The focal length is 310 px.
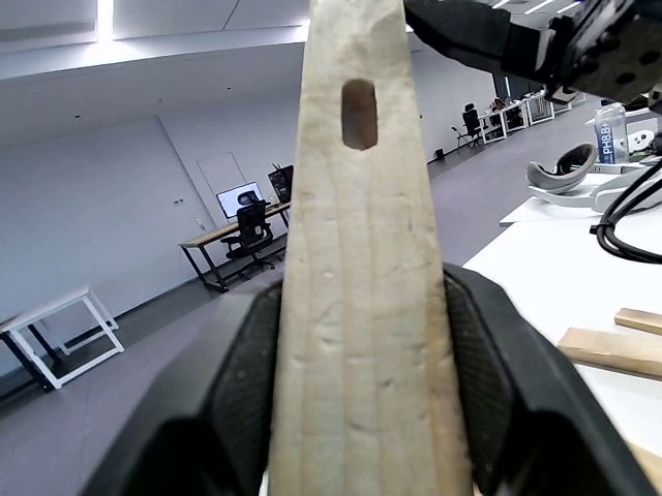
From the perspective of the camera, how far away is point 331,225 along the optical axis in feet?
0.265

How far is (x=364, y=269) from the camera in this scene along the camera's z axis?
0.077 m

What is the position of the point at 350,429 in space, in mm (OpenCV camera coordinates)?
(2, 35, 66)

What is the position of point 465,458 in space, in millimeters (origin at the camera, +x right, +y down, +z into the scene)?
(25, 39, 64)

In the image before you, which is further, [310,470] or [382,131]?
[382,131]

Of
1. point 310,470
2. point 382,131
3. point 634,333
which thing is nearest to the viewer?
point 310,470

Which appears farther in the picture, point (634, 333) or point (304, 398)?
point (634, 333)

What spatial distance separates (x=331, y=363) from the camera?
0.070m

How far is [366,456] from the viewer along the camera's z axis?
6.4 cm

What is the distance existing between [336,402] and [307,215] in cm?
4.6

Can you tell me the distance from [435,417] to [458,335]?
0.059 feet

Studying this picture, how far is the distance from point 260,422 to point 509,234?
2.671 feet

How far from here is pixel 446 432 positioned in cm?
6.5

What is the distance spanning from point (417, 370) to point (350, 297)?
2.2 cm

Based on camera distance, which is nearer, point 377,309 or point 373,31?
point 377,309

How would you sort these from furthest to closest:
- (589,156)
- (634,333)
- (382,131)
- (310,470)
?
(589,156) > (634,333) > (382,131) > (310,470)

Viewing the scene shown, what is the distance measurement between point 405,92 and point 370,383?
0.083 metres

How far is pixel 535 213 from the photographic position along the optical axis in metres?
0.818

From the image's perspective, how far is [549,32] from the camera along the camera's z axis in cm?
17.4

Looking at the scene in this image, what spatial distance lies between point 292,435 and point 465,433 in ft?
0.119

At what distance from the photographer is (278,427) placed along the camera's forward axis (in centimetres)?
6.7

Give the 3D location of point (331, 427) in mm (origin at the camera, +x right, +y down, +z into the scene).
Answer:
(-2, 34, 66)

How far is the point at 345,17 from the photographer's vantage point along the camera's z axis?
0.103m
